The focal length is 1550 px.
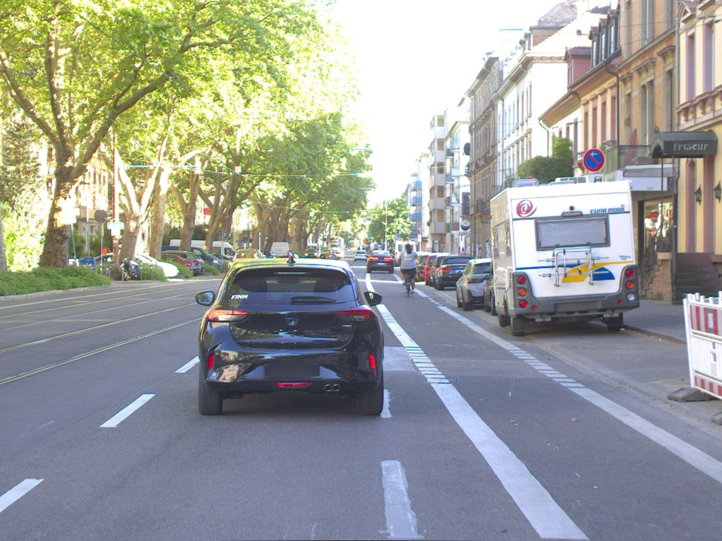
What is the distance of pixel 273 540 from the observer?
8199 mm

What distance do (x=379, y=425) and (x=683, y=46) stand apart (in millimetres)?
34908

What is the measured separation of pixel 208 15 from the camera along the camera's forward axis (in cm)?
5902

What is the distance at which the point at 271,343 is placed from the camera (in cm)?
1331

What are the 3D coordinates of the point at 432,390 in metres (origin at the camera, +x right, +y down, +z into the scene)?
(0.79, 1.32, 17.18)

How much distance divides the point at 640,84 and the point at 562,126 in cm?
2292

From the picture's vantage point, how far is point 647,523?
351 inches

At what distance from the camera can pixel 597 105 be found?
66.1 meters

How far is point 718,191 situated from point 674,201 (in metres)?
1.19

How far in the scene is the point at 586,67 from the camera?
71.3 meters

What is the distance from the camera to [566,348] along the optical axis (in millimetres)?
25851

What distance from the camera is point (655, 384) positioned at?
1849cm

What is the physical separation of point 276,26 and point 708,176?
1863cm

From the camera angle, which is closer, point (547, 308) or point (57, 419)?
point (57, 419)

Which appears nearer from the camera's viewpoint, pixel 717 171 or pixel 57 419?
pixel 57 419

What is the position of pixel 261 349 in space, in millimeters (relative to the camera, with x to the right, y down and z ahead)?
(-855, 671, 13296)

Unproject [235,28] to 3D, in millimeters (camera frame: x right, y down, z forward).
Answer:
(-4814, -9276, 59439)

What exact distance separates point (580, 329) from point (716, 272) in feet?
33.5

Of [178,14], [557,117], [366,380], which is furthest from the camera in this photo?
[557,117]

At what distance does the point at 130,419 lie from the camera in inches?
550

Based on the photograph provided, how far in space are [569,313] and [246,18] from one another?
31251 millimetres

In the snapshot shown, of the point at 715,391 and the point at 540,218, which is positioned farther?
the point at 540,218

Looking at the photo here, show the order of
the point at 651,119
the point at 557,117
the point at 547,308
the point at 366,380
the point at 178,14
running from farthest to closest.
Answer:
the point at 557,117 → the point at 178,14 → the point at 651,119 → the point at 547,308 → the point at 366,380
